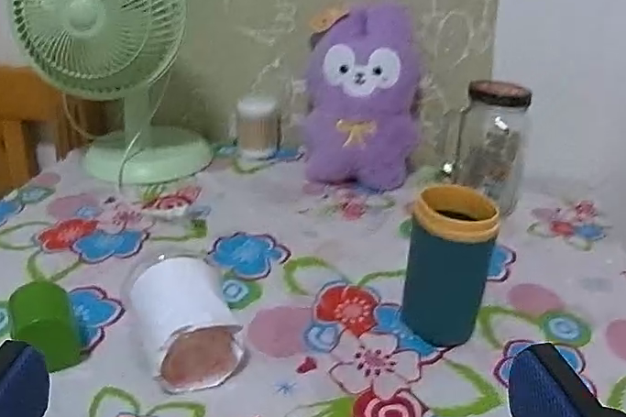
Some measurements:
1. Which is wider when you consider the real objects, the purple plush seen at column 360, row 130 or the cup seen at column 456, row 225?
purple plush
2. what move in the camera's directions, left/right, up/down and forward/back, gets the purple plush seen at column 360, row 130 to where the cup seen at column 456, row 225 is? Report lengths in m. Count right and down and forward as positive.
0.024, 0.092, -0.284
